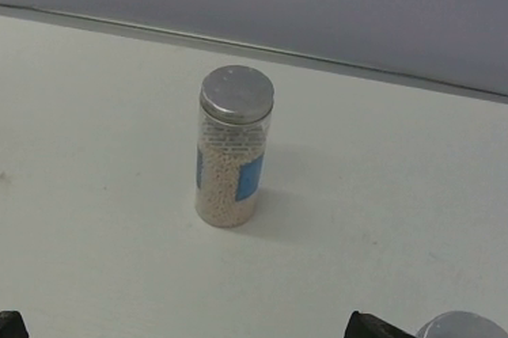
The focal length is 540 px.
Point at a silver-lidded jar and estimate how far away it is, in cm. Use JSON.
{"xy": [235, 99], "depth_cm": 40.6}
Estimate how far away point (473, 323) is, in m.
0.307
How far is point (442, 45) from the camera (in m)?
0.624
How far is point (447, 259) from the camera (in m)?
0.502
